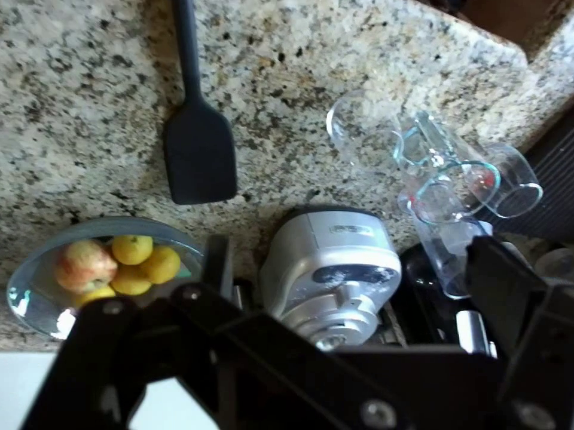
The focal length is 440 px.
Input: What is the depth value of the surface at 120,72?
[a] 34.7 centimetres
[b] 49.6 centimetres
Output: b
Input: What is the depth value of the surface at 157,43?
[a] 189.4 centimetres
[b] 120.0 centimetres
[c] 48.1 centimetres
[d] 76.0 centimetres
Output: c
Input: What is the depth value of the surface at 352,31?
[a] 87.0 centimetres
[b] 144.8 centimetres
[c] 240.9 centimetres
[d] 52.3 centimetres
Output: d
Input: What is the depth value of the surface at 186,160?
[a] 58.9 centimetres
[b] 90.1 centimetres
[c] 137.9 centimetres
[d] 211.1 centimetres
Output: a
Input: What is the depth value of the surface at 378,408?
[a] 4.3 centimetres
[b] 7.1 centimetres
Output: b
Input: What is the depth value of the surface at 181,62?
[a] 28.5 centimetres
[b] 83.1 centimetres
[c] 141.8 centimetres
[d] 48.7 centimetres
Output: d
